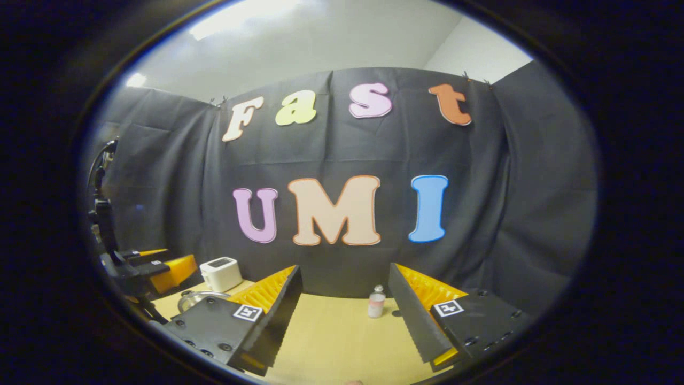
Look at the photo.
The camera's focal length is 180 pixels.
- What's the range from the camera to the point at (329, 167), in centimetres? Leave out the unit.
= 67.4
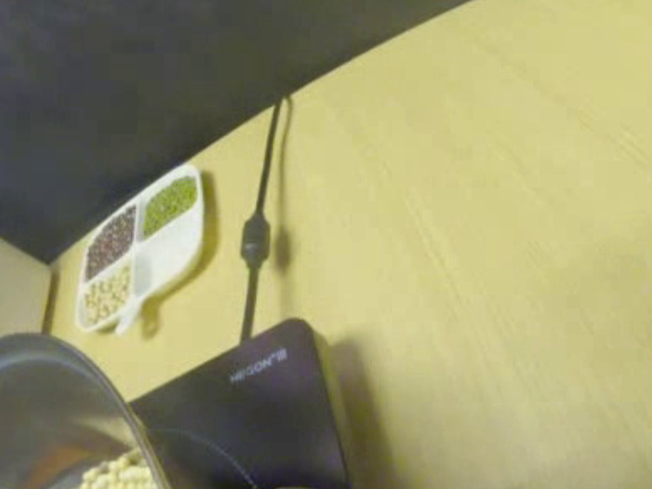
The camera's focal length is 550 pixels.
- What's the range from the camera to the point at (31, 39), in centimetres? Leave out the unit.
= 39.2
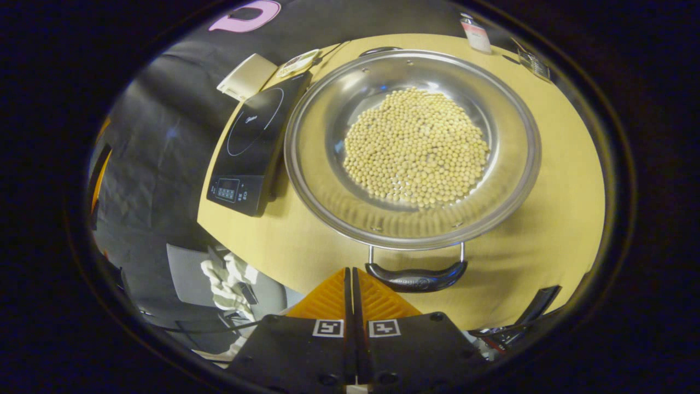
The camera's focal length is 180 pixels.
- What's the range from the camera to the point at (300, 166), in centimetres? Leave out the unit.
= 19.8
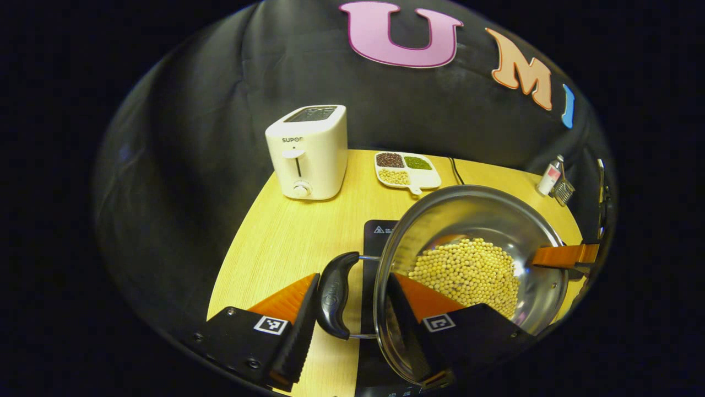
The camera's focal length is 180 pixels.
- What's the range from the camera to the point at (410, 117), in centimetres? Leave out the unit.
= 39.2
